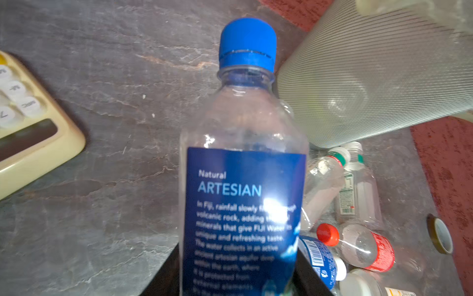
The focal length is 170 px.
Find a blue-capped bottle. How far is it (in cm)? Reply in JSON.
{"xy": [240, 141], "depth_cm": 5.9}
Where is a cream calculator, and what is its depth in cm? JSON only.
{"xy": [42, 139], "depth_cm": 15.9}
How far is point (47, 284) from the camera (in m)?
0.15
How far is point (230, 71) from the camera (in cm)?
7.8
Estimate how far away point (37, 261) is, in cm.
15.2
